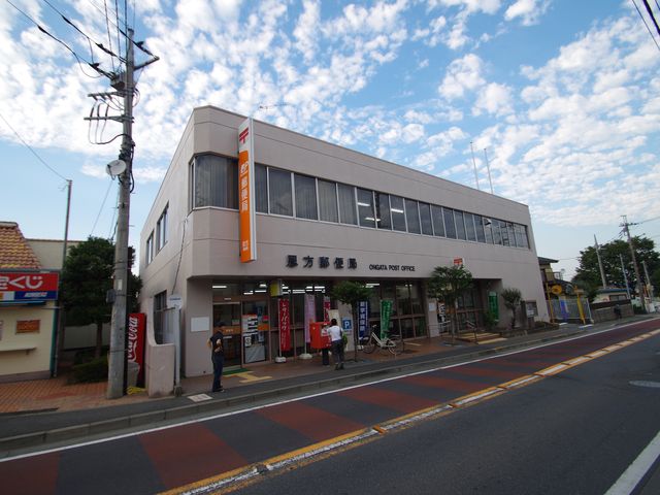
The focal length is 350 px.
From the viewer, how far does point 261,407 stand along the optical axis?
7.58m

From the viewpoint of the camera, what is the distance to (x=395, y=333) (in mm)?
17969

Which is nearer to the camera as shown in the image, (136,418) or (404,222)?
(136,418)

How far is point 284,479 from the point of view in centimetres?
420

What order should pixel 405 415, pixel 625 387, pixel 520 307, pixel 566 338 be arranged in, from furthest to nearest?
pixel 520 307, pixel 566 338, pixel 625 387, pixel 405 415

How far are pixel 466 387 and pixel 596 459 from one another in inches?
164

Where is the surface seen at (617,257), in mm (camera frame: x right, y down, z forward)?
(47561, 1622, 58062)

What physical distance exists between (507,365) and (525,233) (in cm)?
1931

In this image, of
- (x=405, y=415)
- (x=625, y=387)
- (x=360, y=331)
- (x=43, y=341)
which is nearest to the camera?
(x=405, y=415)

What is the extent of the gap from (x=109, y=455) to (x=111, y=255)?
14.0 m

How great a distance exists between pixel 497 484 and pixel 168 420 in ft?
19.9

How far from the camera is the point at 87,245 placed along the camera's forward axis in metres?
16.5

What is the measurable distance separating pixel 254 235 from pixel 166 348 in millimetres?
4058

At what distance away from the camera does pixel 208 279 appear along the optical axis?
39.8 feet

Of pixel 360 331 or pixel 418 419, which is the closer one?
pixel 418 419

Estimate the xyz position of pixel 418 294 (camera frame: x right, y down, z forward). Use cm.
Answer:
(486, 259, 1934)

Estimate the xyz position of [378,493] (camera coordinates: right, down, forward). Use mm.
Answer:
(527, 2648, 3775)

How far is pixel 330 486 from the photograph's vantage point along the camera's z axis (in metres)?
3.96

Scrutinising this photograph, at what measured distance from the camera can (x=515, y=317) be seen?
859 inches

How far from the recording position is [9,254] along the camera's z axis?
13.3m

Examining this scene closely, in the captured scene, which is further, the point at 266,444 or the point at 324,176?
the point at 324,176

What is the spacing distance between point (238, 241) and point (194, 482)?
8.46 metres

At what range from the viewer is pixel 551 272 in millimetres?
31516
